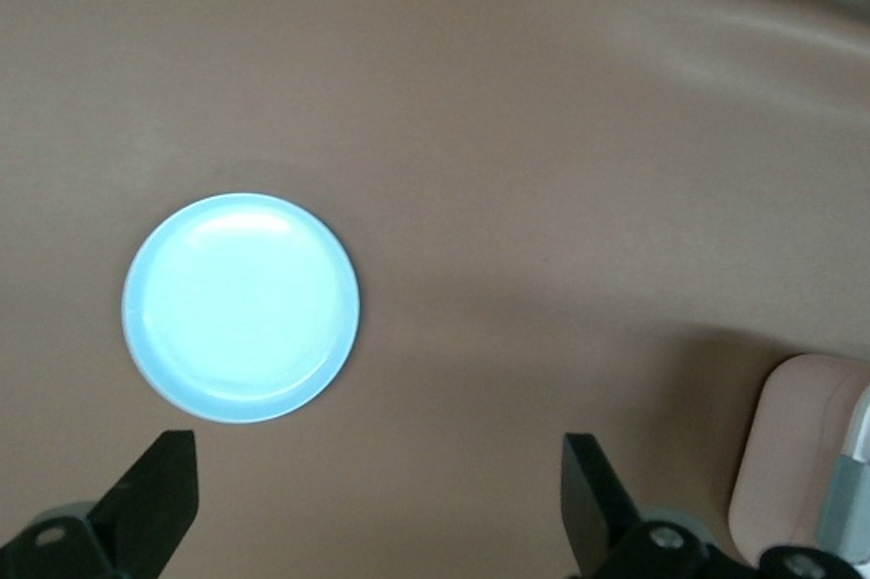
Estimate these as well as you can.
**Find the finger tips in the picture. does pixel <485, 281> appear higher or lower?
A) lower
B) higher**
B)

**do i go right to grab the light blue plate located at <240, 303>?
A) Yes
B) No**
B)

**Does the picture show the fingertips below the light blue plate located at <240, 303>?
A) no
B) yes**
B)

